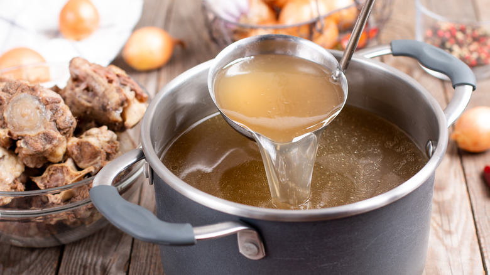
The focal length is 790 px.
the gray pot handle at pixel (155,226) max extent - 11.9cm
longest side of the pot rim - 19.3cm
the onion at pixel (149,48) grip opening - 6.8cm
